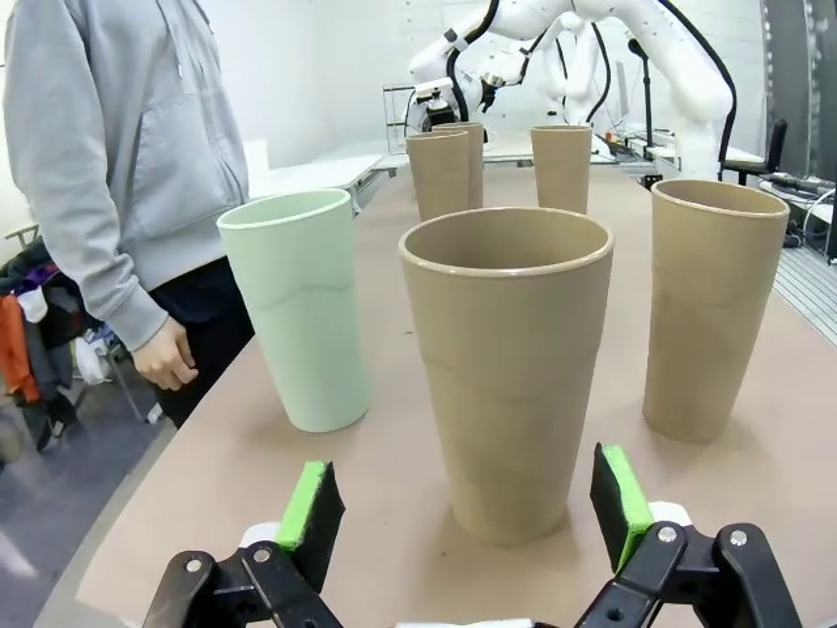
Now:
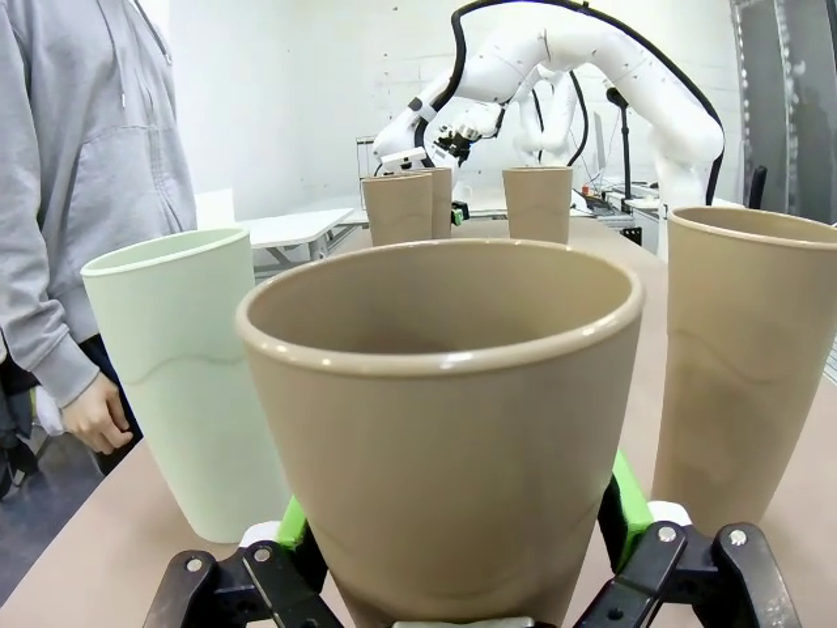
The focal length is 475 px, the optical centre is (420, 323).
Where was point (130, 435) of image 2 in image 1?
[196, 371]
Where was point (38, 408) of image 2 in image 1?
[78, 359]
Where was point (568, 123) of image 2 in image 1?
[591, 72]
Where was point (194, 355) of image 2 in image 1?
[310, 288]
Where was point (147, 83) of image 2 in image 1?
[196, 53]
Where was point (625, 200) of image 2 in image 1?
[647, 148]
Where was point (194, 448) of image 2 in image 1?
[303, 360]
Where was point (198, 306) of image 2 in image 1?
[315, 252]
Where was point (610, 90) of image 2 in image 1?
[631, 42]
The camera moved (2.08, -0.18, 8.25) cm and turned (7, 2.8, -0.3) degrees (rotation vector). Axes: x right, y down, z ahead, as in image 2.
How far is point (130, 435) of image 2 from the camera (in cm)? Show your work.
Match in image 1: (196, 371)
Lens distortion: too large to triangulate
Depth by eye ≈ 54.7 cm
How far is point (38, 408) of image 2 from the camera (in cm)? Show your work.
Match in image 1: (78, 359)
Lens distortion: too large to triangulate
Depth by eye ≈ 146.5 cm
